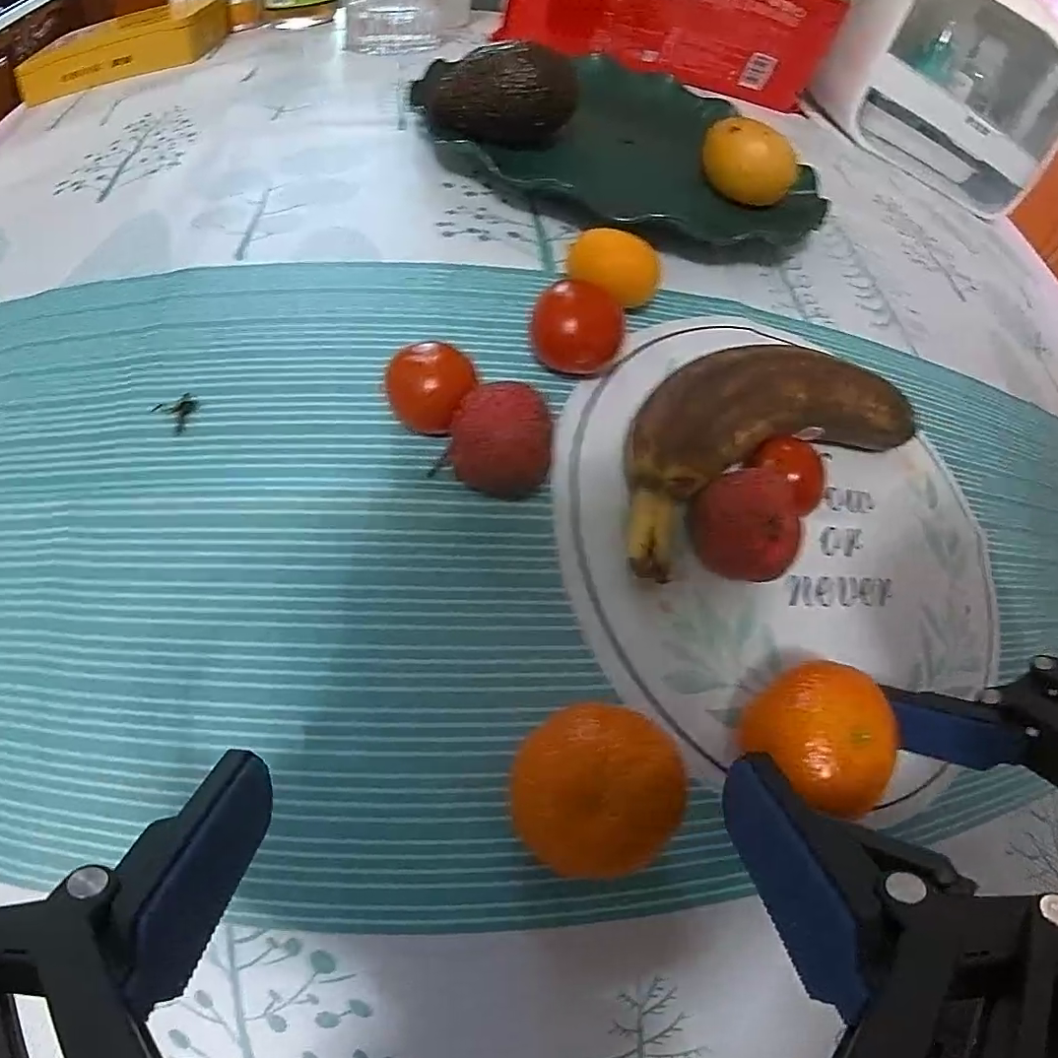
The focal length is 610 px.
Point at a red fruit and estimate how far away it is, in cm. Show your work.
Pixel: (500, 439)
Endpoints: (493, 496), (509, 381)
Apparent size = sqrt((509 - 493)^2 + (496 - 381)^2) = 116 px
Physical size: about 3.2 cm
Distance from the camera = focal length * physical size / apparent size = 610 * 3.2 / 116 = 16.8 cm
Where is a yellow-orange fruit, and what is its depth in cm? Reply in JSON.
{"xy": [747, 161], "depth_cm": 23.1}
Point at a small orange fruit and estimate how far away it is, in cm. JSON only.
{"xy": [614, 267], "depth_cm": 19.6}
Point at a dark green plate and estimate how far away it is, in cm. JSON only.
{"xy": [641, 173], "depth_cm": 25.6}
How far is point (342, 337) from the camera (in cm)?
19.4
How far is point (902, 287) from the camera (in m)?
0.28
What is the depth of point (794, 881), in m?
0.08
